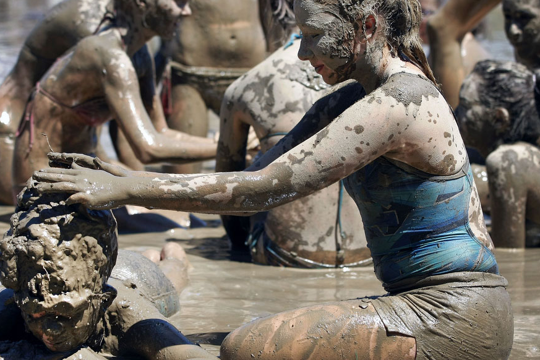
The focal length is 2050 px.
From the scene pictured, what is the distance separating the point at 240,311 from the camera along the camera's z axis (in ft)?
25.2

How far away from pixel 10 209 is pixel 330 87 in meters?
3.05

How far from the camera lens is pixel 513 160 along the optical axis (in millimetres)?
9561

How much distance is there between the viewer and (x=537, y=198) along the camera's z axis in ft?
31.6

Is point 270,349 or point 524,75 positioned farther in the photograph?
point 524,75

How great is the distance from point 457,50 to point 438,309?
255 inches

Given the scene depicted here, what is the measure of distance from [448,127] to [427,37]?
25.3 ft

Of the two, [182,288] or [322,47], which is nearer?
[322,47]

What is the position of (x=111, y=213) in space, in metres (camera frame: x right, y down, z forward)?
(-0.47, 0.10, 6.16)

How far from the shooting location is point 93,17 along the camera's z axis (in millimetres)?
10980

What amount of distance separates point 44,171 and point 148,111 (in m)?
4.75

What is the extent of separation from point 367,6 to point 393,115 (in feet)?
1.22

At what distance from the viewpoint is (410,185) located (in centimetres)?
610

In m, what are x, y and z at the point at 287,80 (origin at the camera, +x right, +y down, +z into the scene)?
(0.08, -0.42, 8.68)

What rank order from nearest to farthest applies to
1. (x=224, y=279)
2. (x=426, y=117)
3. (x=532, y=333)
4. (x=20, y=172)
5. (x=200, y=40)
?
(x=426, y=117) < (x=532, y=333) < (x=224, y=279) < (x=20, y=172) < (x=200, y=40)

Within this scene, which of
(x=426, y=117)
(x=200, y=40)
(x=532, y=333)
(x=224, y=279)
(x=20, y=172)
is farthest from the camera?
(x=200, y=40)

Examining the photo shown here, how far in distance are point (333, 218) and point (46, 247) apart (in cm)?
310

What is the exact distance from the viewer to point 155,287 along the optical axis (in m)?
7.39

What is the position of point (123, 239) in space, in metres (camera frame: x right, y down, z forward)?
(-0.72, 0.29, 10.06)

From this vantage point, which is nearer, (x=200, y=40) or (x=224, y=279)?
(x=224, y=279)

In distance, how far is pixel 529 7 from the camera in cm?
1045

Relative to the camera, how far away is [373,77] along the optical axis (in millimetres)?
6169

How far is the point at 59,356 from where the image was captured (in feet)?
20.1
